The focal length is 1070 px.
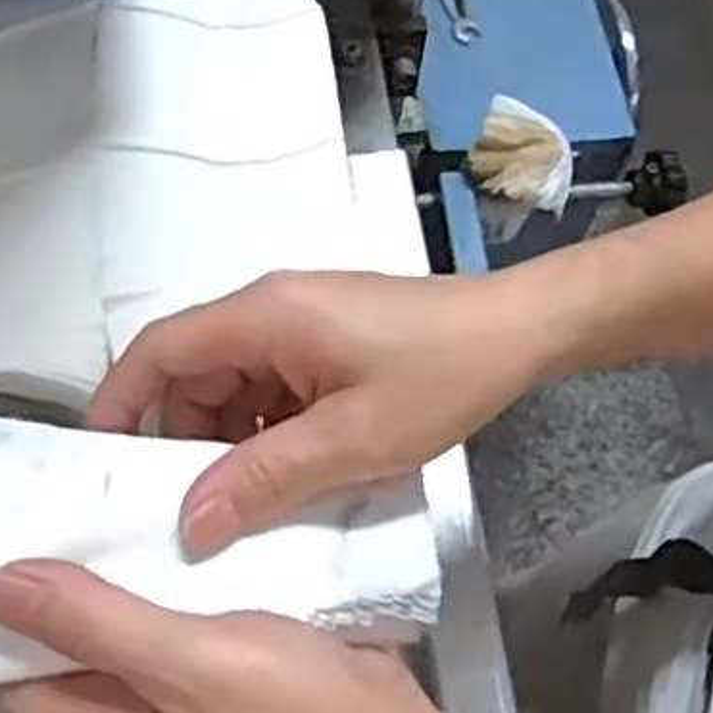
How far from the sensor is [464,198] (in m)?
0.796

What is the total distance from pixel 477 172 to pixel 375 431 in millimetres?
496

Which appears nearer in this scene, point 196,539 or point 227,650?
point 227,650

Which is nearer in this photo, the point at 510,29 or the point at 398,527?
the point at 398,527

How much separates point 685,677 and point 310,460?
285 mm

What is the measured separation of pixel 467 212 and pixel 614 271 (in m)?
0.447

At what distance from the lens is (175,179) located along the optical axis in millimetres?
472

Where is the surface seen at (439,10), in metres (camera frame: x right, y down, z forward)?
(0.067, -0.281, 0.848)

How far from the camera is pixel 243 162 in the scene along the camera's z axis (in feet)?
1.566

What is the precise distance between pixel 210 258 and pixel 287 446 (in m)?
0.158

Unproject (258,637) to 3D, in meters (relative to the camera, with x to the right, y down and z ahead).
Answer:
(-0.026, 0.074, 0.291)

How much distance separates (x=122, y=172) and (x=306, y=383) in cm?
19.2

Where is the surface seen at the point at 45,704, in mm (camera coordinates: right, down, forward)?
(-86, 95, 304)

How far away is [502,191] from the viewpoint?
78.5cm

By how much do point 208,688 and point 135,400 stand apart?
9.8cm

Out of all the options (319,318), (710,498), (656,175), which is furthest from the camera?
(656,175)

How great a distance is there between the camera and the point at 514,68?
2.807 ft

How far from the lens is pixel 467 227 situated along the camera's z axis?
793 mm

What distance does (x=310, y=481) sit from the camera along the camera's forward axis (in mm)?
323

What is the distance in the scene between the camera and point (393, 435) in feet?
1.051

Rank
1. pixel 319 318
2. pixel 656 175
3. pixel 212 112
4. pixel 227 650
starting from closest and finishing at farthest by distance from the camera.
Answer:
pixel 227 650 → pixel 319 318 → pixel 212 112 → pixel 656 175

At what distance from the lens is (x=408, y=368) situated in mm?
318
